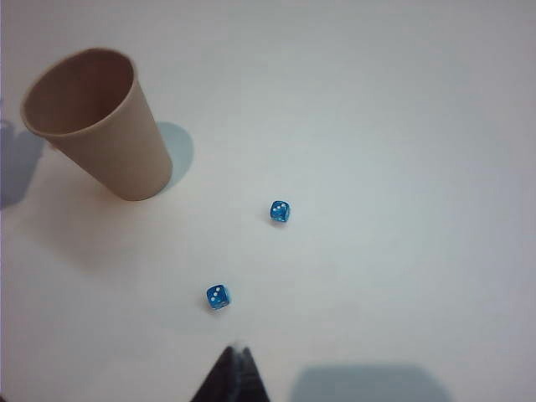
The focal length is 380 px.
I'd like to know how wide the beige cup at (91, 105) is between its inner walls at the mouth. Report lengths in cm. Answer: approximately 7 cm
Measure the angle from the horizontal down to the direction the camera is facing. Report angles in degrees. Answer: approximately 59 deg
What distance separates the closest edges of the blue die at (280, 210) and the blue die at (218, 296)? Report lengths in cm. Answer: approximately 6 cm
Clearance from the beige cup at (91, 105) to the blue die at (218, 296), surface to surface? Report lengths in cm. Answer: approximately 9 cm
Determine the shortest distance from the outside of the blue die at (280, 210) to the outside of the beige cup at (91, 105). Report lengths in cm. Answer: approximately 9 cm
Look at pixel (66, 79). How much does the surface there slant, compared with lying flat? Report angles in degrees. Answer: approximately 80 deg
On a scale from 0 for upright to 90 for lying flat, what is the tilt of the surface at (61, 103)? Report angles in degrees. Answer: approximately 8 deg
